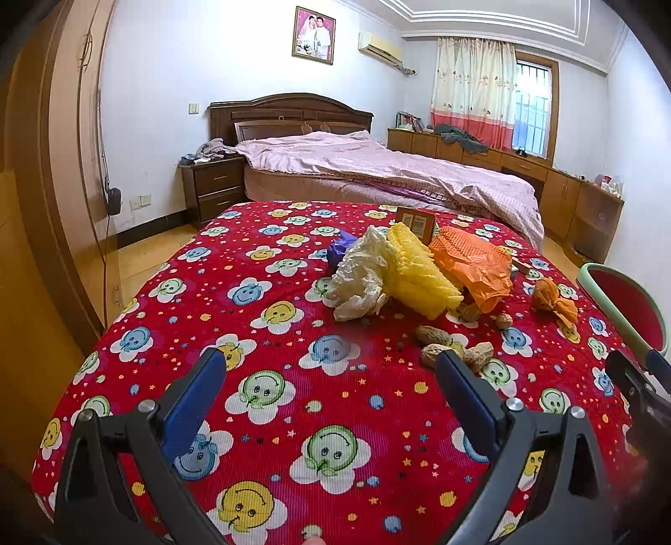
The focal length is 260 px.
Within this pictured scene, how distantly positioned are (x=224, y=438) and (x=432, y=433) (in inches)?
4.51

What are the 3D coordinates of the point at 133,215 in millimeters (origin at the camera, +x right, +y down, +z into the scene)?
(-1528, -477, 1499)

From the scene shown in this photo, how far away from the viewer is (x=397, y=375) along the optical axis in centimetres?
15.3

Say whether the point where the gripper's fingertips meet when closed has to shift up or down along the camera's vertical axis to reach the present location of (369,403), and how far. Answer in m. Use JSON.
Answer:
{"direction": "down", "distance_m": 0.039}

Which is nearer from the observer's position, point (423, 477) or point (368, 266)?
point (423, 477)

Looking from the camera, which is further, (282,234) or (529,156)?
(529,156)

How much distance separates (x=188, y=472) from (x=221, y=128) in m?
2.25

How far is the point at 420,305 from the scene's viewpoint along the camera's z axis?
0.628ft

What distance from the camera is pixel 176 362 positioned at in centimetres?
15.2

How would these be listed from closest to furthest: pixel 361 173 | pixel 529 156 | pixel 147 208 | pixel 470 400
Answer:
pixel 470 400 < pixel 361 173 < pixel 147 208 < pixel 529 156

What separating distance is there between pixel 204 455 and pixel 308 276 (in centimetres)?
18.3

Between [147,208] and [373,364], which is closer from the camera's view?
[373,364]

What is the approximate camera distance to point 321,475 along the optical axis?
0.10 m

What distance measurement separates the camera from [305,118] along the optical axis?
2233 mm

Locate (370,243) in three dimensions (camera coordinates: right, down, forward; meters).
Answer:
(0.028, -0.025, 0.191)

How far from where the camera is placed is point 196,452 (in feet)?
0.33

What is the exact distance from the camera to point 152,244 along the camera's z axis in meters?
1.56

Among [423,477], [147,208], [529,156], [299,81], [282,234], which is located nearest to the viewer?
[423,477]

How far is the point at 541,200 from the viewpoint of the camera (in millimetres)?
2150

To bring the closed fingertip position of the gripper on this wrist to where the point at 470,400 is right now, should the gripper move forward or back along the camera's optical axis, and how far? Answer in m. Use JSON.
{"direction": "back", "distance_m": 0.059}

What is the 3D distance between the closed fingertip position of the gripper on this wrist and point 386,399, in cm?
5.0

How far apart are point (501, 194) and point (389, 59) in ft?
10.45

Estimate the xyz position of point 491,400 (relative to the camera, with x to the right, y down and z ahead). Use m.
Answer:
(0.052, 0.040, 0.066)

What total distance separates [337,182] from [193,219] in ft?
3.98

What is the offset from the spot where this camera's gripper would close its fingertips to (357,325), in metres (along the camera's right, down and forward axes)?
(0.019, 0.002, 0.065)

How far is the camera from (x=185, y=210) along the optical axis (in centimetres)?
182.6

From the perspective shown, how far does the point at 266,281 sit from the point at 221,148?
6.092 feet
